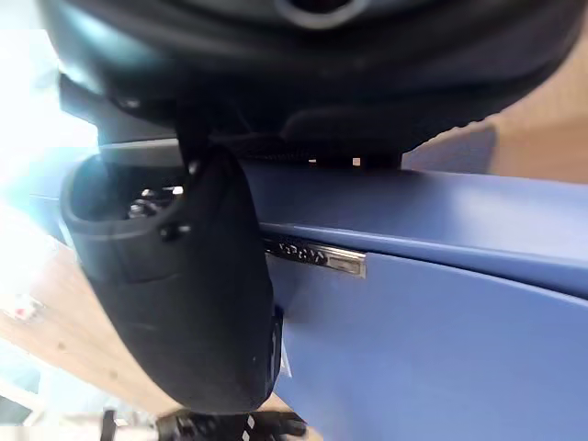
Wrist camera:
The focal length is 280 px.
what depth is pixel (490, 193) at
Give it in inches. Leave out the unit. 2.5
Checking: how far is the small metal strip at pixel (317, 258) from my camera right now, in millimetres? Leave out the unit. 75
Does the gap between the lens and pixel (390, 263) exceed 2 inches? Yes
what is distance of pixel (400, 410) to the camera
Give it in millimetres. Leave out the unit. 102
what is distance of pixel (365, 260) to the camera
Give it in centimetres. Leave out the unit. 6.9
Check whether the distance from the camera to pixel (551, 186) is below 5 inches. Yes
